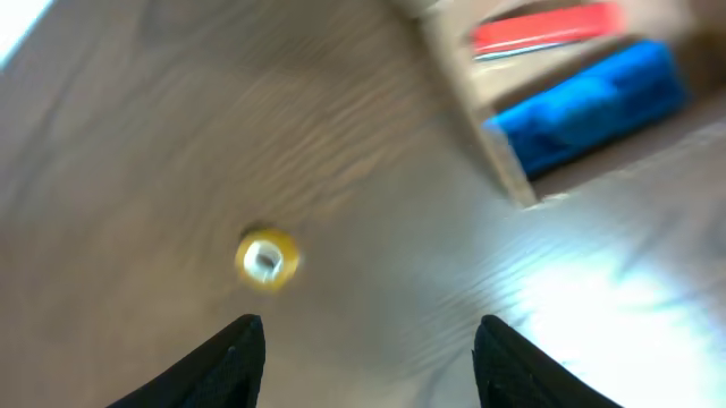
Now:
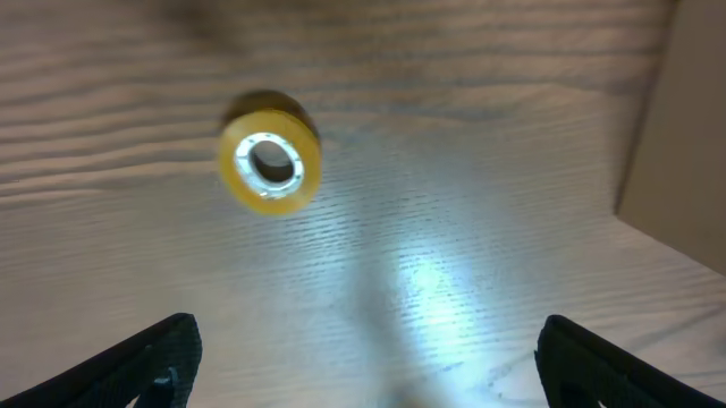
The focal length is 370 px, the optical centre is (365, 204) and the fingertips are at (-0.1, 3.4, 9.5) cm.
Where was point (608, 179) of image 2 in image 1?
[466, 165]
